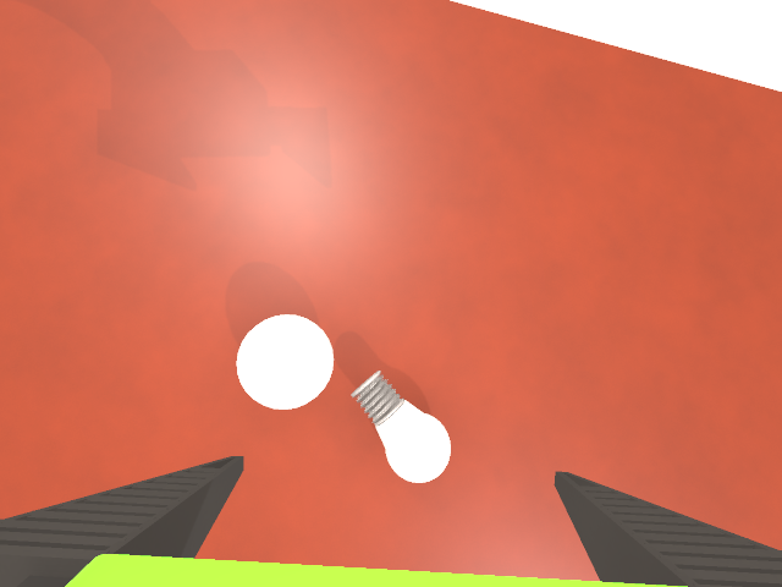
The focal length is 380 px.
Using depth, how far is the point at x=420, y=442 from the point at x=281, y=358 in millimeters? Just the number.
96
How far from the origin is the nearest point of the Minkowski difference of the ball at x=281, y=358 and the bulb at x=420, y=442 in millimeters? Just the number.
17
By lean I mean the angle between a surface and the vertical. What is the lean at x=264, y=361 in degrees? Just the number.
78
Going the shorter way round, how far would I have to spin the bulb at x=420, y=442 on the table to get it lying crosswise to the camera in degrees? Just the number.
50
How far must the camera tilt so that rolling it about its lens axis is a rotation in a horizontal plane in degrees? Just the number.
10
